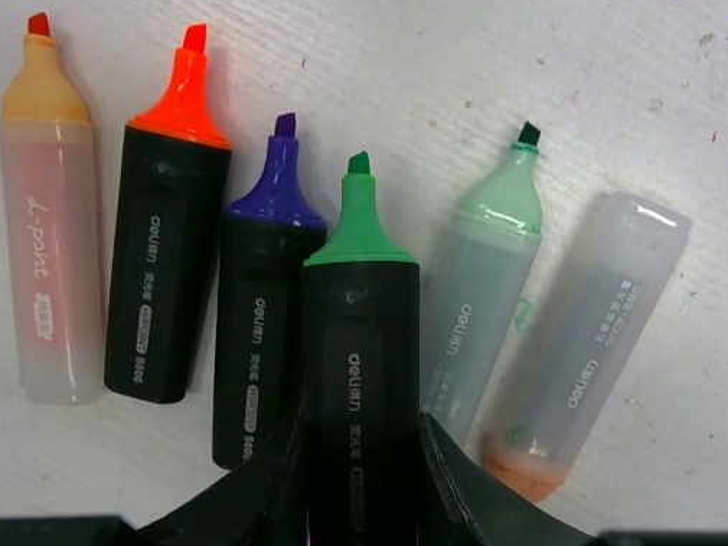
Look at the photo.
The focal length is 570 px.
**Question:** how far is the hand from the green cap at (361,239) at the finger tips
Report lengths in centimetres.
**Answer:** approx. 4.7 cm

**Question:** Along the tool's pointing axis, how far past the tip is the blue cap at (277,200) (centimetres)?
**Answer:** approx. 3.5 cm

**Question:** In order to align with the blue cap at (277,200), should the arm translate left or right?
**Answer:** left

